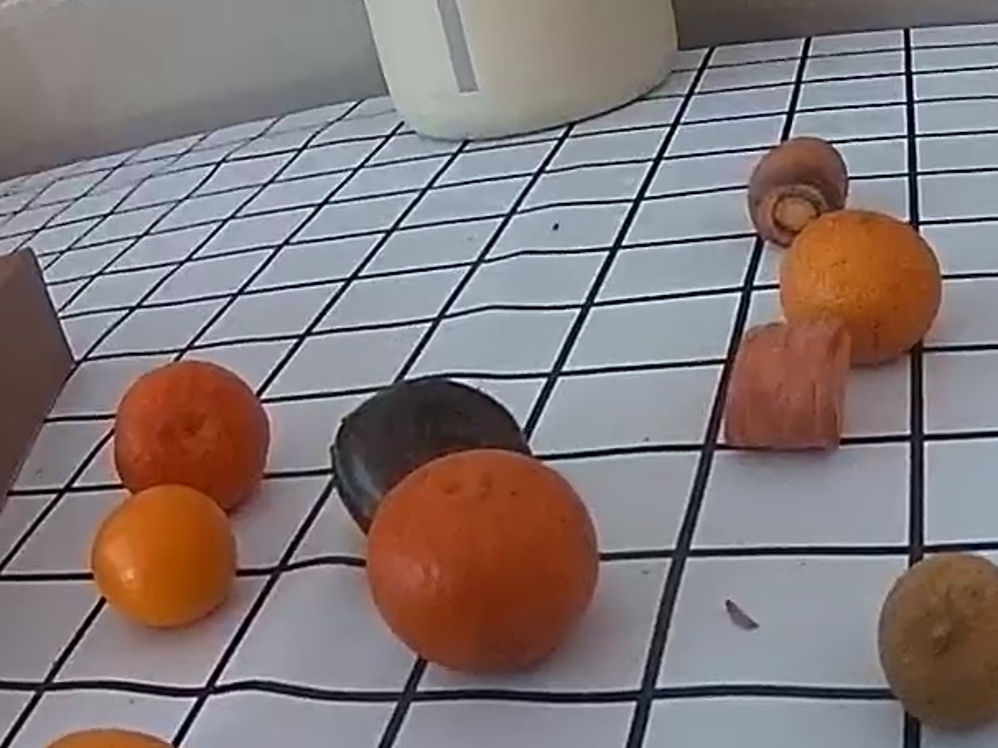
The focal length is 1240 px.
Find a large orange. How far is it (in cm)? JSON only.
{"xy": [476, 556], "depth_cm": 21.4}
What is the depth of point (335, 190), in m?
0.49
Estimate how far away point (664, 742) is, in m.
0.21
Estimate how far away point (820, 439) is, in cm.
26.7
